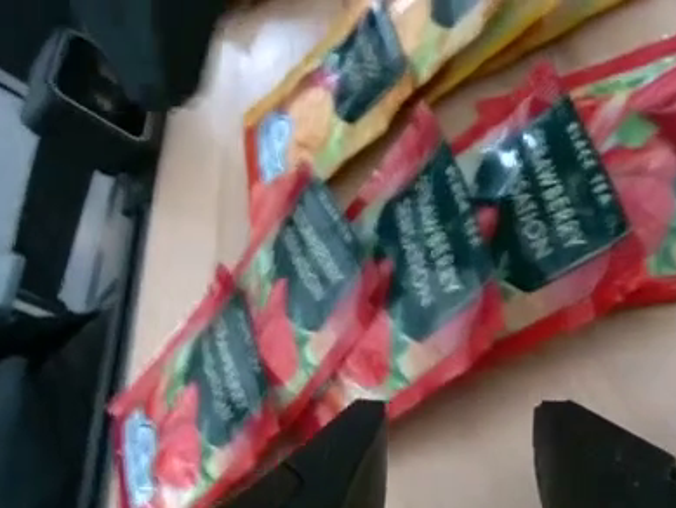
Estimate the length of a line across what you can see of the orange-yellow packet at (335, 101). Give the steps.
Real span ≈ 7.5 cm
Edge pixels: (251, 187), (399, 37)
Span in pixels = √((399 - 251)² + (187 - 37)²) = 211 px
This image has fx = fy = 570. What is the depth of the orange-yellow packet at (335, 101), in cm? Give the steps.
Depth = focal length · real span / span in pixels = 570 · 7.5 / 211 = 20.3 cm
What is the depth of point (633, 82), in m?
0.135
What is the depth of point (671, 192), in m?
0.118
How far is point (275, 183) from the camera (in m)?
0.195
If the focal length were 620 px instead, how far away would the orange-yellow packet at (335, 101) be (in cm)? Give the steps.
Depth = focal length · real span / span in pixels = 620 · 7.5 / 211 = 22.0 cm
